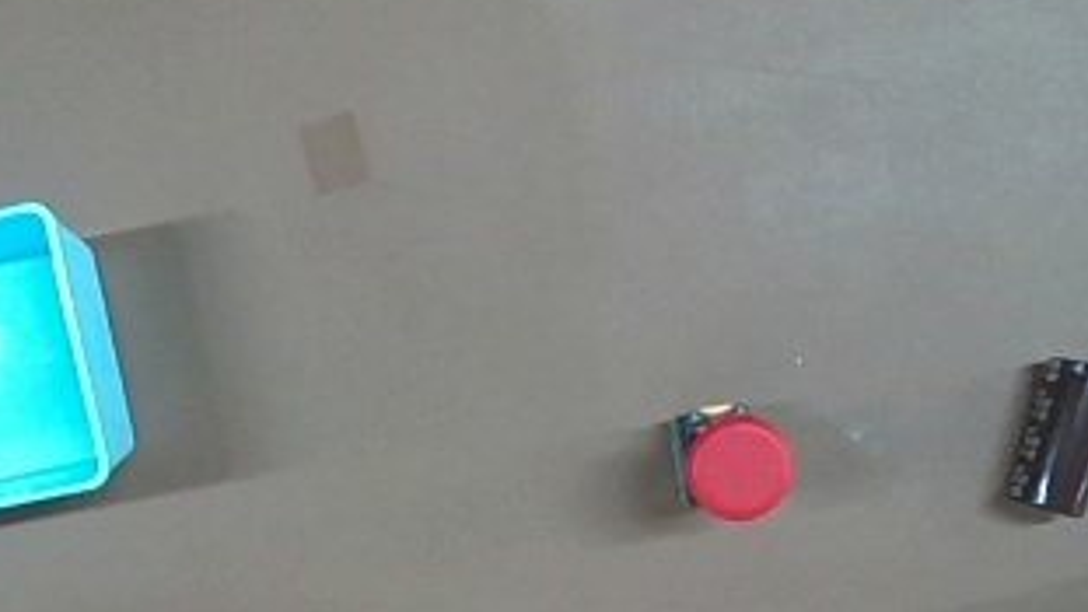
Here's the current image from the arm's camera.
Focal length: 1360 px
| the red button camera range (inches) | 19 |
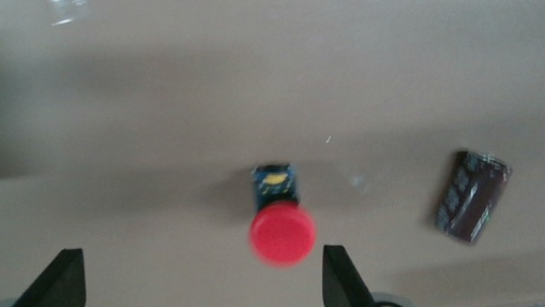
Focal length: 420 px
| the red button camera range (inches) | 9 |
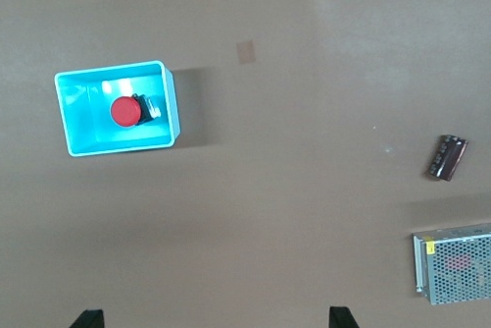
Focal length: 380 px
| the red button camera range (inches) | 19 |
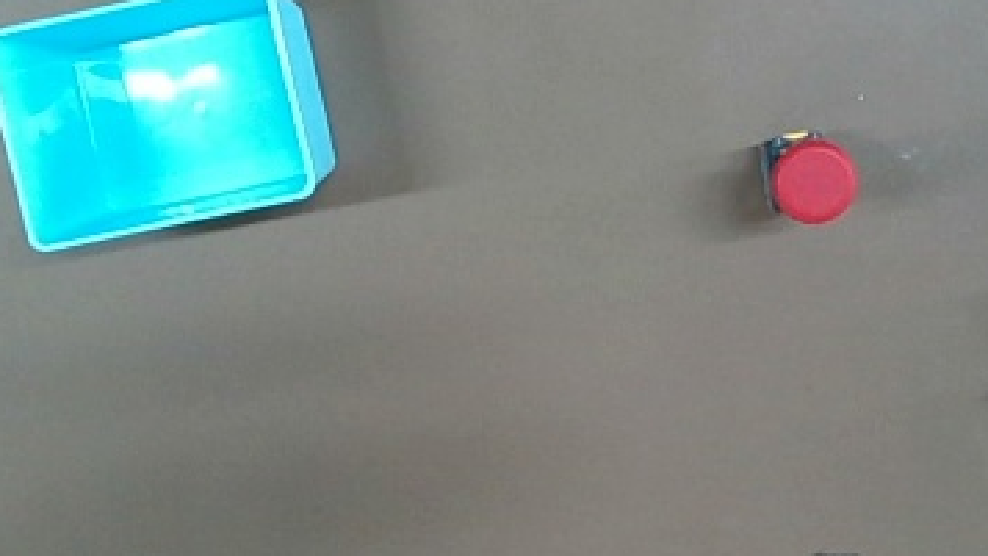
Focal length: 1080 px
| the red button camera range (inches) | 19 |
